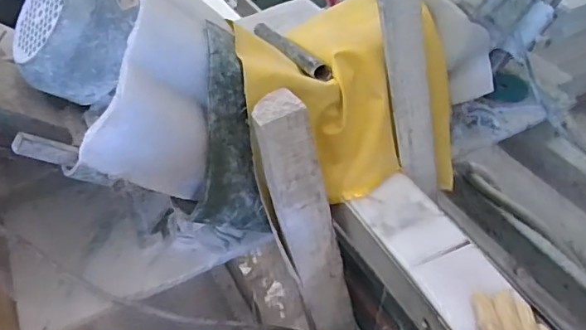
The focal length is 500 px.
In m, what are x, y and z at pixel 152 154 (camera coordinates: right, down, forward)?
(-0.153, -0.011, 0.532)

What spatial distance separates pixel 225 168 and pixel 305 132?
0.109 m

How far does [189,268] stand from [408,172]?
0.361 meters

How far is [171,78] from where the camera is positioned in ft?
1.736

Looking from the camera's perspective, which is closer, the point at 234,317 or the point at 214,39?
the point at 214,39

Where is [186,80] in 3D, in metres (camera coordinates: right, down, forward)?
(-0.120, -0.096, 0.548)

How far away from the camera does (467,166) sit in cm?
155.8

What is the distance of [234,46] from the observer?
641mm

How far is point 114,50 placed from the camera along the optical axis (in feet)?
1.655

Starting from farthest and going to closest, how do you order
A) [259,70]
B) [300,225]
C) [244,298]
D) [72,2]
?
1. [244,298]
2. [300,225]
3. [259,70]
4. [72,2]

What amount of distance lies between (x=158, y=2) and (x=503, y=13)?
478mm

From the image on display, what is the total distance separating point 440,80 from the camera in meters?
0.748

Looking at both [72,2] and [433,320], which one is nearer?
[72,2]

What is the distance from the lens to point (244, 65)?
620 mm

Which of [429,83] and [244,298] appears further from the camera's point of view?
[244,298]

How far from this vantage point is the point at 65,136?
1.809 feet

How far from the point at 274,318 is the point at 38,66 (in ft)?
3.819

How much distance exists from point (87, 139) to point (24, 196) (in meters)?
0.393

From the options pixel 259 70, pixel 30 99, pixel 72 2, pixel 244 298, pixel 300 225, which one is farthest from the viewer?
pixel 244 298

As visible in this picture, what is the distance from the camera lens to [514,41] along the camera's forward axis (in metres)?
0.789

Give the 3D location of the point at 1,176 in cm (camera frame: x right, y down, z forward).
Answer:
(-46.1, 1.8, 75.4)

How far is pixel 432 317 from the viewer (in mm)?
647

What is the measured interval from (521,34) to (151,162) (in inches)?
23.24
